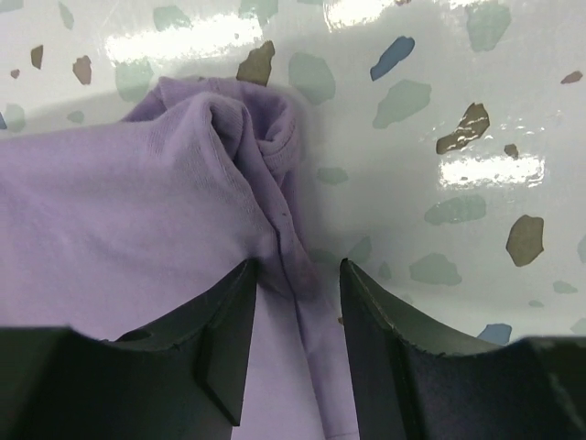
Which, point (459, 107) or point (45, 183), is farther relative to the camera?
point (45, 183)

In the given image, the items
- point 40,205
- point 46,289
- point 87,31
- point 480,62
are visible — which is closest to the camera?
point 480,62

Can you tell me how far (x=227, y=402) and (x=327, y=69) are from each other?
0.105m

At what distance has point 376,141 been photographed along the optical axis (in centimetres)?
12.7

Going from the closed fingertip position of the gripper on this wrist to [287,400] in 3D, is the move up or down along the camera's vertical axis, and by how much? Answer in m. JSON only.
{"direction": "down", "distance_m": 0.065}

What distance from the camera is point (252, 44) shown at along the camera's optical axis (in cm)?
12.2

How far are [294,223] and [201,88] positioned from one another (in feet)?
0.199

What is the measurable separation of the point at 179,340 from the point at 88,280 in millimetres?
134

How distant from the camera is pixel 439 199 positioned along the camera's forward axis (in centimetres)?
13.0

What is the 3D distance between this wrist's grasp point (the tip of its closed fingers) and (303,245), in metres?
0.010

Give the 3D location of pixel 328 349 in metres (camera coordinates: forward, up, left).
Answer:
(0.165, -0.057, -0.013)

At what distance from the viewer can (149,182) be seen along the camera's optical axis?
13.3cm

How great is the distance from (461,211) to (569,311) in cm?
5.9

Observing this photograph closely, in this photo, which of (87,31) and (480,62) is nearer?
(480,62)

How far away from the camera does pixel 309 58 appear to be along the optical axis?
120mm

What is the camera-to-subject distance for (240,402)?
0.111m

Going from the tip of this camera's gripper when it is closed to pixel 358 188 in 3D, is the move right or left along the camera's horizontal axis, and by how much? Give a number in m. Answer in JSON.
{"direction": "right", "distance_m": 0.023}

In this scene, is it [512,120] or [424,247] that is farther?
[424,247]

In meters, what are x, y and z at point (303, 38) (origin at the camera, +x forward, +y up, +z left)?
(0.118, 0.062, -0.001)

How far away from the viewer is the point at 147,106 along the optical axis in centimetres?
13.6

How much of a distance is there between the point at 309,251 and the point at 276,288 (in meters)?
0.021

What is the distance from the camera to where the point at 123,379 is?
4.5 centimetres

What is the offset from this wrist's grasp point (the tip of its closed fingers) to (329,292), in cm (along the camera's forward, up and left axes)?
(0.9, -1.2, -1.4)

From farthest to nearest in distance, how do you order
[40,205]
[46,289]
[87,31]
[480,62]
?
[46,289] → [40,205] → [87,31] → [480,62]

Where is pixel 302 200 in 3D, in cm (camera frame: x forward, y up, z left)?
(14.3, 1.0, -0.1)

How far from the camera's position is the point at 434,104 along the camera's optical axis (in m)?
0.117

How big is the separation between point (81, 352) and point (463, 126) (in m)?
0.121
